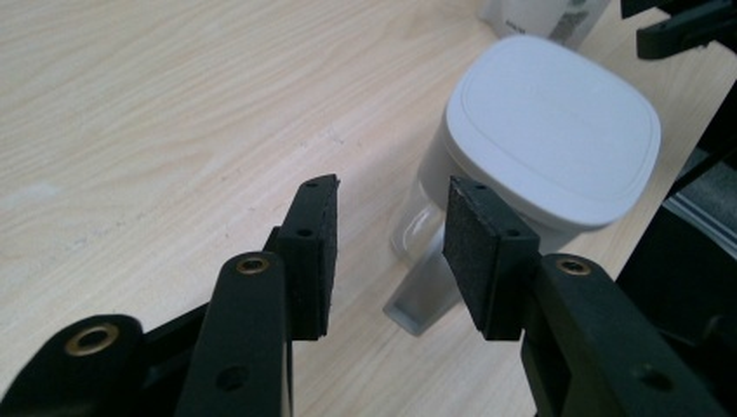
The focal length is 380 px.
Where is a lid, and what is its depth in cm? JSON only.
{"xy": [553, 125], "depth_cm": 13.6}
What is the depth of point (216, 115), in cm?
25.8
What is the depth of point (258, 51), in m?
0.296
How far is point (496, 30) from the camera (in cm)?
35.9
